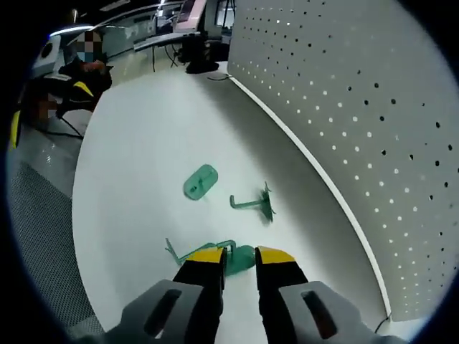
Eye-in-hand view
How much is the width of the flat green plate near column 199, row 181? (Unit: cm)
2.5

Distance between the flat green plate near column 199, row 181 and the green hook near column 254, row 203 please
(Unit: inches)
2.6

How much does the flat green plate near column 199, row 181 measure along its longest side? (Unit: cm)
4.6

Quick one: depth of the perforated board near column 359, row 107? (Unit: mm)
115

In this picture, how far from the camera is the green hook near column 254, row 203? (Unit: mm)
164

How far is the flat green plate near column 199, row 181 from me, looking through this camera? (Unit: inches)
6.5

